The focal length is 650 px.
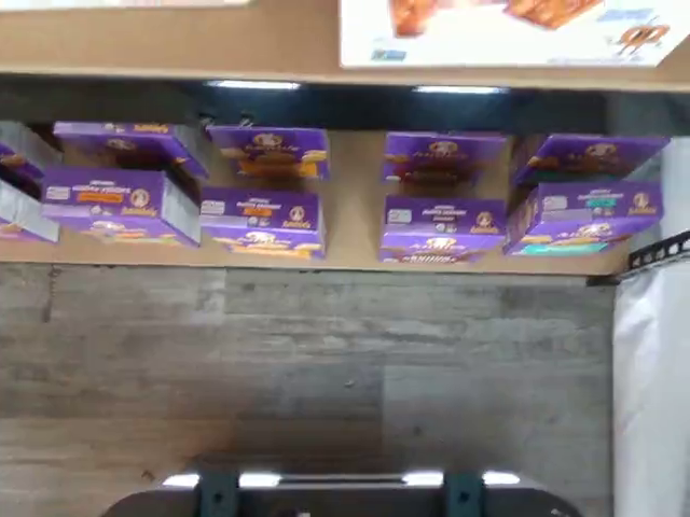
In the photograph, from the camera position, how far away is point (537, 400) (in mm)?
980

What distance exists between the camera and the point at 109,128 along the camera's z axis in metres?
0.753

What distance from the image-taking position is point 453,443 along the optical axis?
0.973m

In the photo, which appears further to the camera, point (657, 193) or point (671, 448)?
point (671, 448)

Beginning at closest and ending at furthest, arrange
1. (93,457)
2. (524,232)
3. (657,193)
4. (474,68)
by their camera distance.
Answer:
1. (474,68)
2. (657,193)
3. (524,232)
4. (93,457)

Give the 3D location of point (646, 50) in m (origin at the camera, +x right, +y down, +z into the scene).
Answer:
(0.123, -0.093, 0.276)

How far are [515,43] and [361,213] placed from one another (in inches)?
26.71

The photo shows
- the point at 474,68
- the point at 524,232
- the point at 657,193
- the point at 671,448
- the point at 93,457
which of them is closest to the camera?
the point at 474,68

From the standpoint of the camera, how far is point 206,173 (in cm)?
94.1

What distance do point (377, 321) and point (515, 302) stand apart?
0.214m

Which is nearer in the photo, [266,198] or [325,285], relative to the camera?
[266,198]

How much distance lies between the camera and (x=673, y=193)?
911 mm

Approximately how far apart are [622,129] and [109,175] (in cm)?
58.5

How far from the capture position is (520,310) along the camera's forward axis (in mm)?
998

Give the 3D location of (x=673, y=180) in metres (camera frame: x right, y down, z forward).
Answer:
(0.445, -0.125, 0.914)

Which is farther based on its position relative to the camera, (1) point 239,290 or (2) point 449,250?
(1) point 239,290

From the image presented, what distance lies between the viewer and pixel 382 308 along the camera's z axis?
1.001 metres

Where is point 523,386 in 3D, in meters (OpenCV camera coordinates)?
(0.255, 0.175, 0.983)

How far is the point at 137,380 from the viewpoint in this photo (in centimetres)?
99.0

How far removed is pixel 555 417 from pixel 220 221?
1.903 ft

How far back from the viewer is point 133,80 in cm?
30.4

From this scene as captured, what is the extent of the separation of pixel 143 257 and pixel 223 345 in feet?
0.579

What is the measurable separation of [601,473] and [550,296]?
0.268 m
